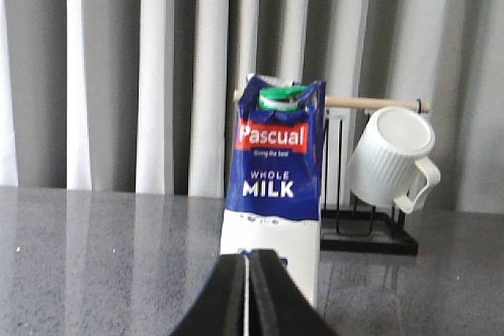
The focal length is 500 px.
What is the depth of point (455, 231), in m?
0.708
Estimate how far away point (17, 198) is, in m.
0.710
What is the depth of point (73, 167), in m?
0.777
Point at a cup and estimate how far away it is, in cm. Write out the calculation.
Pixel: (395, 145)
Opposite edges: (377, 205), (420, 116)
Apparent size = sqrt((420 - 377)^2 + (205 - 116)^2) = 99 px
Real size: about 12.0 cm
Depth = focal length * real size / apparent size = 500 * 12.0 / 99 = 60.6 cm
